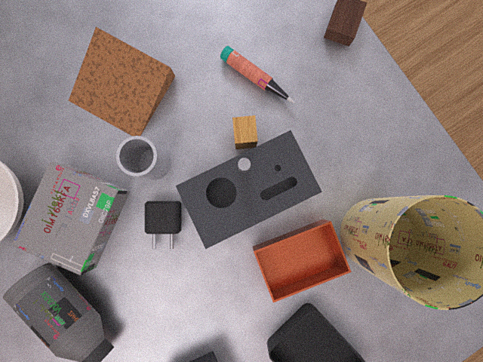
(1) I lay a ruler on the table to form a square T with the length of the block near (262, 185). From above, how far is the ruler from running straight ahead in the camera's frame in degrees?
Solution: About 26°.
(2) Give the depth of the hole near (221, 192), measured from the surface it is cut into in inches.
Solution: About 1.1 inches.
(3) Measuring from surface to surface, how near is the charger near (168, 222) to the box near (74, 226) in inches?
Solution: About 0.9 inches.
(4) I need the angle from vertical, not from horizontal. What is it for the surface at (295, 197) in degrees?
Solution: About 90°.
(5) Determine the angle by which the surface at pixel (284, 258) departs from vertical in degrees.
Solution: About 90°.
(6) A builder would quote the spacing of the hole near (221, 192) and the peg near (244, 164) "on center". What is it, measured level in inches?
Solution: About 1.3 inches.
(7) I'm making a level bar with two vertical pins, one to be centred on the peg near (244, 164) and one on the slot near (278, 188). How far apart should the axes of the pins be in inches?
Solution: About 1.5 inches.
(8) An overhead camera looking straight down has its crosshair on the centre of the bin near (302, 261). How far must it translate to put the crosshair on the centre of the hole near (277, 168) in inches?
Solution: About 3.8 inches.
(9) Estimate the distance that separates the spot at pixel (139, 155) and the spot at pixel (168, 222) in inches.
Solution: About 3.2 inches.
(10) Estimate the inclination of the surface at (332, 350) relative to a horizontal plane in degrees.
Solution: About 0°.
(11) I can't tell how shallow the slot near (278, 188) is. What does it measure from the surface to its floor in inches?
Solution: About 0.7 inches.
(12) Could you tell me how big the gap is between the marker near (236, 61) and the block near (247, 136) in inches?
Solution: About 1.5 inches.
